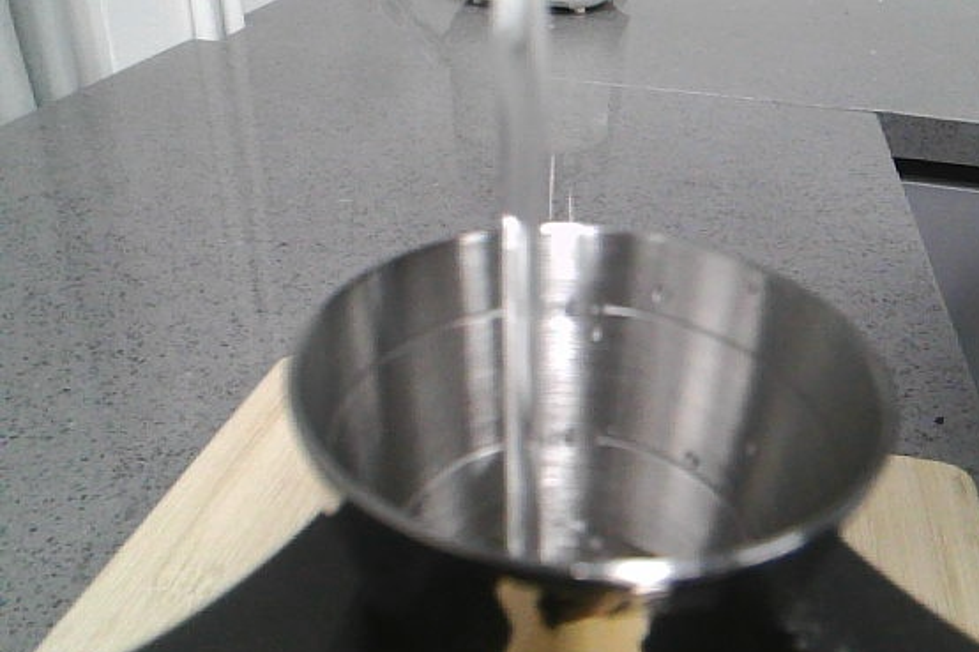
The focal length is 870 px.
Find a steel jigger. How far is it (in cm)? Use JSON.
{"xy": [591, 414], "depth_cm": 14.5}
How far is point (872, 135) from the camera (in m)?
0.694
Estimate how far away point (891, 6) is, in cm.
110.5
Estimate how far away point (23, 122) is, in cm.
62.4
